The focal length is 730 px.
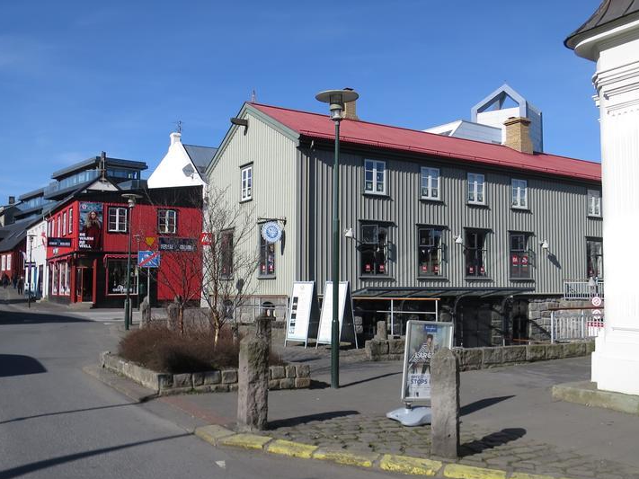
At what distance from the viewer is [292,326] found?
804 inches

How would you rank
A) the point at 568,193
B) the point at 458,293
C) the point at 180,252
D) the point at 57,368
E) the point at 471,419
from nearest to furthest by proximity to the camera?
the point at 471,419 → the point at 57,368 → the point at 180,252 → the point at 458,293 → the point at 568,193

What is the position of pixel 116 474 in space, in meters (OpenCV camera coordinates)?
(-1.90, 2.21, 7.00)

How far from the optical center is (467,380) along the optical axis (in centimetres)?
1323

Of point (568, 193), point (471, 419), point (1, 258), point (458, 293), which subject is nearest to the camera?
point (471, 419)

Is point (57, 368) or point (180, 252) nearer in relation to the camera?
point (57, 368)

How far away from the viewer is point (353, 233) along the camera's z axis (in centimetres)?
2490

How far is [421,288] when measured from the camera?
26.2 m

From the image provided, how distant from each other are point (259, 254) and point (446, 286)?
7.00 m

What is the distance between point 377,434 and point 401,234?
702 inches

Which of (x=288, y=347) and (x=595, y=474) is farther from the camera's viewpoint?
(x=288, y=347)

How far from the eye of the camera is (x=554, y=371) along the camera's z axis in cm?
1451

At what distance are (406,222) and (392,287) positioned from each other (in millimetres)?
2481

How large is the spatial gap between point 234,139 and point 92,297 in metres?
21.5

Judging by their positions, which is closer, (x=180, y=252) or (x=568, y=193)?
(x=180, y=252)

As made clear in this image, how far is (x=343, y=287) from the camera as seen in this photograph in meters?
19.7

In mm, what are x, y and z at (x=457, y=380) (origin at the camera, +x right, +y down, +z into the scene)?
(1426, 1454, 7437)

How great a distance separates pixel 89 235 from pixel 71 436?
37.5 meters

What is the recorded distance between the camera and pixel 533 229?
3004 centimetres

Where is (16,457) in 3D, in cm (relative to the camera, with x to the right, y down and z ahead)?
(-306, 221, 761)

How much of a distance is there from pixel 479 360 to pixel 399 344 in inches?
99.0

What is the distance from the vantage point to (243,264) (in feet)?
74.9

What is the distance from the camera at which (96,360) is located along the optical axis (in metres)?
17.1
